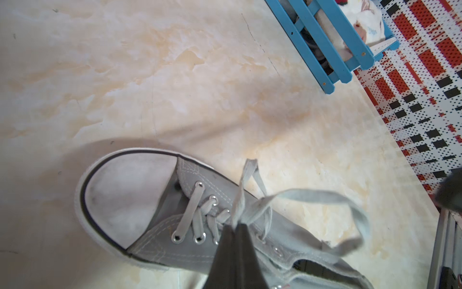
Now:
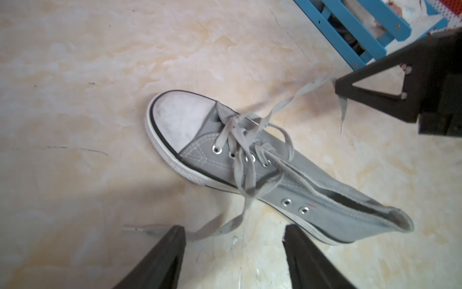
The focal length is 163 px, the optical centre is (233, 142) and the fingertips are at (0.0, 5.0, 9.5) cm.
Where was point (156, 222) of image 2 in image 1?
out of view
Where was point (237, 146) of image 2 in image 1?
[204, 226]
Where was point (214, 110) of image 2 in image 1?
[175, 178]
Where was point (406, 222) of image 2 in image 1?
[367, 286]
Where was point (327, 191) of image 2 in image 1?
[298, 261]
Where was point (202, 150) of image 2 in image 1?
[158, 242]
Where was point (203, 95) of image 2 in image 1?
[162, 143]
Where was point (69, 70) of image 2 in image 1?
out of view
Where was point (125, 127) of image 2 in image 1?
[47, 202]
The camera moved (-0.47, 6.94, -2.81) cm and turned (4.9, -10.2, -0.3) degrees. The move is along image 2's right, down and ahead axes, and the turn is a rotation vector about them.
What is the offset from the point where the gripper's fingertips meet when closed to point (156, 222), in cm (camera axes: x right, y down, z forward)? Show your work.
Same point in image 1: out of view, so can't triangulate
Depth ~ 14.7 cm
Right of the camera ~ -7.0 cm
Down from the camera ~ 6.8 cm
From the fingertips = (right, down, depth) - fingertips = (-7.0, 6.8, 14.7) - (0.0, 5.0, 9.5) = (-7.0, 1.8, 5.2) cm
Between the fingers? no
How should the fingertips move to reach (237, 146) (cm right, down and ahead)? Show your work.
Same point in image 1: (204, 226)
Lens distortion: small
Corrected for the turn = (204, 226) rotated by (-4.9, 10.2, 0.3) degrees = (232, 243)
Parallax in y = 243 - 146 = 97 px
Pixels from centre = 243 - 142 = 101 px
Depth = (focal length * move down - pixels from centre * move ahead) / parallax = (163 * 6.94 - 101 * (-2.81)) / 97 = (1131.22 - (-283.81)) / 97 = 1415.03 / 97 = 14.6 cm
Right of the camera = (x - centre x) * depth / focal length = (237 - 233) * 14.6 / 163 = 0.4 cm
Down from the camera = (y - centre y) * depth / focal length = (146 - 142) * 14.6 / 163 = 0.4 cm
From the fingertips = (right, down, depth) - fingertips = (0.4, 0.4, 14.6) - (0.0, 5.0, 9.5) = (0.4, -4.6, 5.1) cm
Between the fingers? no
